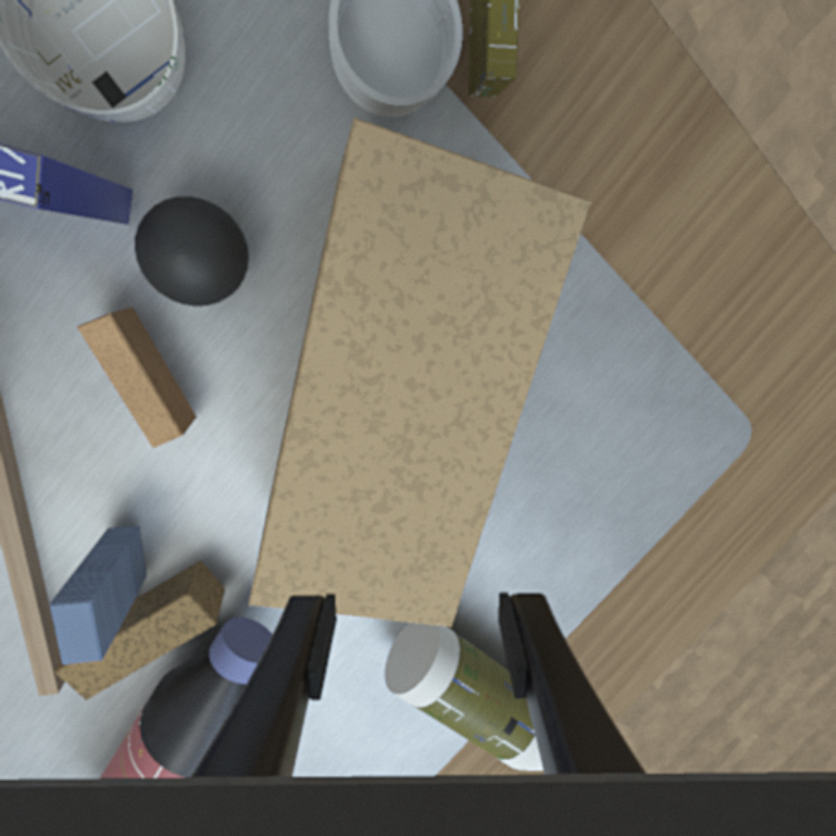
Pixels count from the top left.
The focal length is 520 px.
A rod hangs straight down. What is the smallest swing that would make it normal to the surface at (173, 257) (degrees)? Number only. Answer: 10
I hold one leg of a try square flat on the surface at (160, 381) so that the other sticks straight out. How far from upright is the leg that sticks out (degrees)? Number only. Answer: 89
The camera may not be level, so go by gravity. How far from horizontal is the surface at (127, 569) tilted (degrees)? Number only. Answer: 90
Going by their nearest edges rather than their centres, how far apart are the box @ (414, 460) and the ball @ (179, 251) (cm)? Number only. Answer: 3
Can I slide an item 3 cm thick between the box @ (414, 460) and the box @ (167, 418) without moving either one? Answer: yes
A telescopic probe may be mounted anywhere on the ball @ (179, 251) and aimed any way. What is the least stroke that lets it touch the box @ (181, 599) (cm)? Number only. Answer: 13
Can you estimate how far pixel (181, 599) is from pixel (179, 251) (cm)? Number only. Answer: 16
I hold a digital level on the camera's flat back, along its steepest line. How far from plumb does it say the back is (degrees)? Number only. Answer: 70
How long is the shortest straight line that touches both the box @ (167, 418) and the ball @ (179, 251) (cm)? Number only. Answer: 2
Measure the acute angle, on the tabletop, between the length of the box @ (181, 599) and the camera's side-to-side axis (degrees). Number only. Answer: 29
